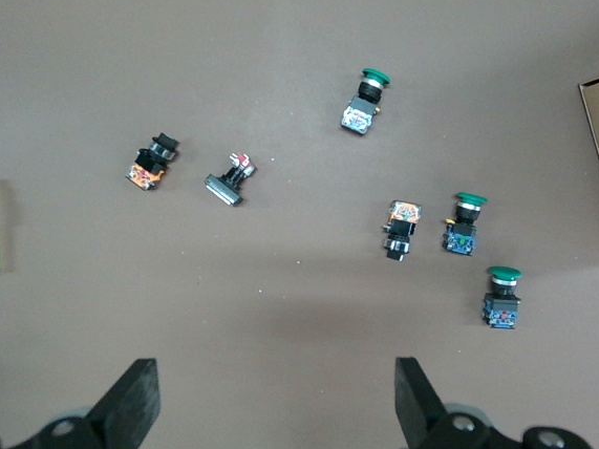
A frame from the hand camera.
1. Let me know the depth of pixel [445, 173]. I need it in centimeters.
53.6cm
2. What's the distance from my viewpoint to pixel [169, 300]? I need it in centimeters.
57.8cm
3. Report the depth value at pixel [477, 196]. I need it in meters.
0.513m
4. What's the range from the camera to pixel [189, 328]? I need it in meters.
0.580m
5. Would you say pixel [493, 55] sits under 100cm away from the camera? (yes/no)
Yes
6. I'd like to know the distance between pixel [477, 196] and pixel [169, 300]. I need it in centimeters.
44.1cm
